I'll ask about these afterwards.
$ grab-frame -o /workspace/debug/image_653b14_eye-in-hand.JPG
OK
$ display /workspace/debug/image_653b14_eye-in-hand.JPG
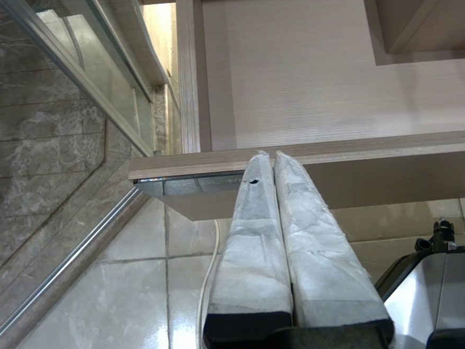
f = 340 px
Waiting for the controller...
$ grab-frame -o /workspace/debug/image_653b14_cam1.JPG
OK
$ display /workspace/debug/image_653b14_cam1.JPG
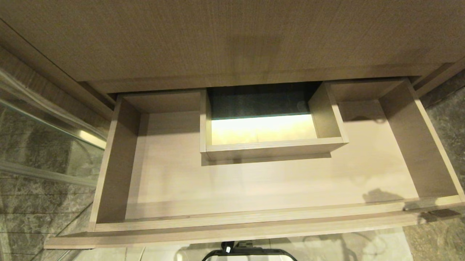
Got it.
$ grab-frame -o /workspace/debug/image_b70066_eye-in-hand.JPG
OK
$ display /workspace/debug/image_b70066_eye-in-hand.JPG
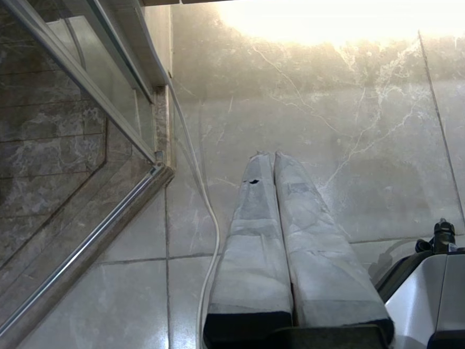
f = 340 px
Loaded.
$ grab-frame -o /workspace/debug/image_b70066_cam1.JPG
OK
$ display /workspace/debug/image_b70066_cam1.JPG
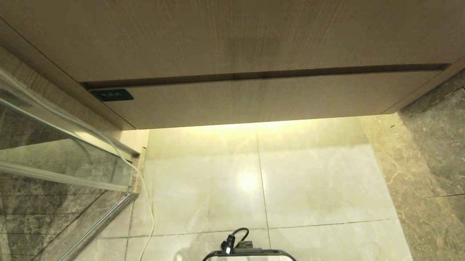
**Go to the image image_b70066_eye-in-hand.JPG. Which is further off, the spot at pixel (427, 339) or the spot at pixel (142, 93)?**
spot at pixel (142, 93)

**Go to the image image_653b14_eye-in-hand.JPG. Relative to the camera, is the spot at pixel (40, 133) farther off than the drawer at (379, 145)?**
yes

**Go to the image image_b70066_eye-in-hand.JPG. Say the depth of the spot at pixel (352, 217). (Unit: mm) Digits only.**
605

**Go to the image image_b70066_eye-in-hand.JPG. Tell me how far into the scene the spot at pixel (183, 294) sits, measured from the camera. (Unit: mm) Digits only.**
572

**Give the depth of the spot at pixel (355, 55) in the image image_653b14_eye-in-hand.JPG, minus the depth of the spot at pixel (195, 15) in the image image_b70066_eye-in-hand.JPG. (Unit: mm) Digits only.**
-296

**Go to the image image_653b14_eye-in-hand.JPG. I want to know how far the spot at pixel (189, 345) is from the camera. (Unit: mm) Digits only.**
546

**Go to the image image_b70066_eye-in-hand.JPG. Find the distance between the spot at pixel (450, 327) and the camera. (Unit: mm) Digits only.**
371

